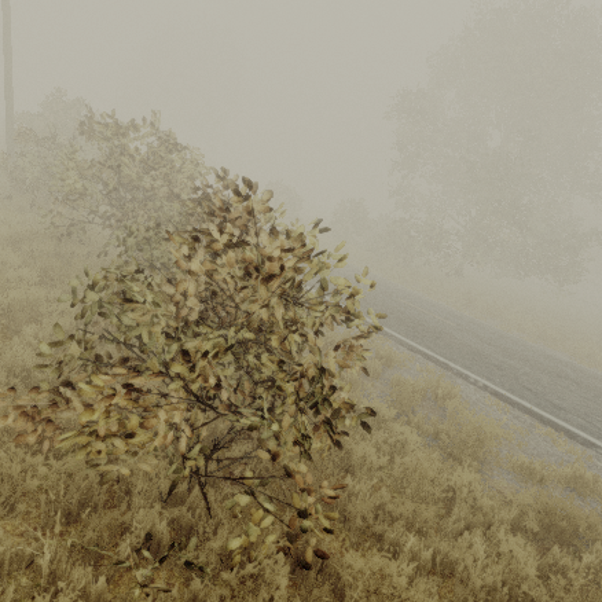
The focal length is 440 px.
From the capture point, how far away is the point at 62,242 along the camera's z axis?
9.73m

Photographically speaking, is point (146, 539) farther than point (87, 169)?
No

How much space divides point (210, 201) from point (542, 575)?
5733mm

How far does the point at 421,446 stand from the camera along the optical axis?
22.0 ft

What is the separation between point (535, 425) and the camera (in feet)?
27.5

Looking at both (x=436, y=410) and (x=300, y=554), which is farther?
(x=436, y=410)

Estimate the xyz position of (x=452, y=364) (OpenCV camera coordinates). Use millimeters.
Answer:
(3573, 1430, 10199)

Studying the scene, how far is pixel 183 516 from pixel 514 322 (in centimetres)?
1817

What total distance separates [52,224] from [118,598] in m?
7.71

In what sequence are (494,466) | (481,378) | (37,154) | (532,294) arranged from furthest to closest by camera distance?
1. (532,294)
2. (37,154)
3. (481,378)
4. (494,466)

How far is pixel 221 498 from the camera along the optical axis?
14.7ft

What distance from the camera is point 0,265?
8053 mm

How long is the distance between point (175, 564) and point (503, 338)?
12988mm

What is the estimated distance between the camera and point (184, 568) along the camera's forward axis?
3.96 m

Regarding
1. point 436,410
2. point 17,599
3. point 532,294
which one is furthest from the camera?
point 532,294

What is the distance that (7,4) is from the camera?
15940 millimetres

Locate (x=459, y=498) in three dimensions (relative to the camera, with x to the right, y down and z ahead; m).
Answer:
(1.93, 2.32, 5.44)

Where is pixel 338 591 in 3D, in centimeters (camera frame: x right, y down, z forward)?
(34, 235, 393)

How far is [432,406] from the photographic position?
26.3ft

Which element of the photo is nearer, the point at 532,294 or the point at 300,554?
the point at 300,554

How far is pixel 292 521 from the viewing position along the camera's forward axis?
12.0 feet
